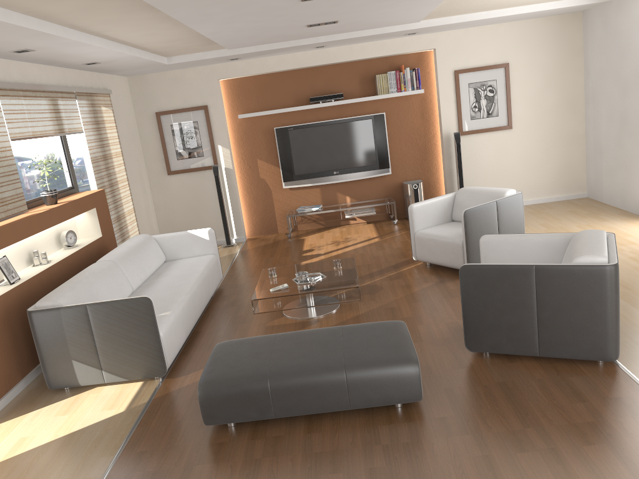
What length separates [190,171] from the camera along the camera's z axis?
25.8 ft

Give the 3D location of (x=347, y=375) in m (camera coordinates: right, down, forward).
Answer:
(0.16, 0.76, 3.11)

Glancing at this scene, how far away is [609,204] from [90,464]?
22.4ft

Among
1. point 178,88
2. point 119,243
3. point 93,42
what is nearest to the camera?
point 93,42

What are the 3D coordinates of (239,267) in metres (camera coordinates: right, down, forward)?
(-0.98, 0.35, 6.73)

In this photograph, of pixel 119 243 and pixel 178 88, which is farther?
pixel 178 88

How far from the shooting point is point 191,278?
5126 mm

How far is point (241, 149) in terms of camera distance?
8.07m

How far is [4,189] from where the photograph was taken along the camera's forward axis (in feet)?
14.6

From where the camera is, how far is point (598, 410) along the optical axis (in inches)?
116

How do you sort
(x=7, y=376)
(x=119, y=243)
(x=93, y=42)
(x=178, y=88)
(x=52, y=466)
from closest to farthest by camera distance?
(x=52, y=466) → (x=7, y=376) → (x=93, y=42) → (x=119, y=243) → (x=178, y=88)

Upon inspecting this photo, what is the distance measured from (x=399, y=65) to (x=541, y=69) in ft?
6.27

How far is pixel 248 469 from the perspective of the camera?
2.86 metres

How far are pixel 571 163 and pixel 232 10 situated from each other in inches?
224

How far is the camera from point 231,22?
14.7 ft

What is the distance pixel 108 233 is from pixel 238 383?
362 cm

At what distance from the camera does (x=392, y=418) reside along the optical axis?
3.14 meters

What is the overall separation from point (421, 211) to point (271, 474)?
3565 mm

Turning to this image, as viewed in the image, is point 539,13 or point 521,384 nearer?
point 521,384

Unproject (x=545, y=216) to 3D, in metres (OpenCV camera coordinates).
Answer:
(2.93, -0.30, 7.18)

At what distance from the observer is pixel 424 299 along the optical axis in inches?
192

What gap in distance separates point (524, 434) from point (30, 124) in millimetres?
4676

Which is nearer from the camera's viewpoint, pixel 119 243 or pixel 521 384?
pixel 521 384
